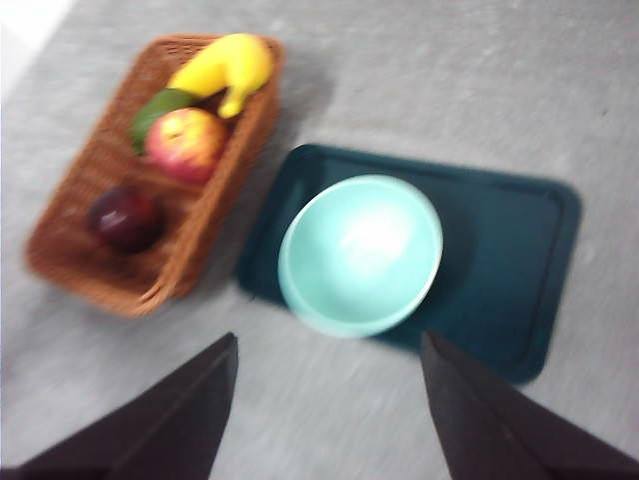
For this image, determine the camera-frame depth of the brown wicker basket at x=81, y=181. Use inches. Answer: Estimated at 18.8 in.
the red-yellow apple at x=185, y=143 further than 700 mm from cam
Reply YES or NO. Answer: NO
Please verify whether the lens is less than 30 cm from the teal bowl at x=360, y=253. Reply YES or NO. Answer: NO
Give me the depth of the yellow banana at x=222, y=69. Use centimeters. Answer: Around 44.1 cm.
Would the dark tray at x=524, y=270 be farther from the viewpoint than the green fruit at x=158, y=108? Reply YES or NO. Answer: NO
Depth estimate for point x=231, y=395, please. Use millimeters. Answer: 116 mm.
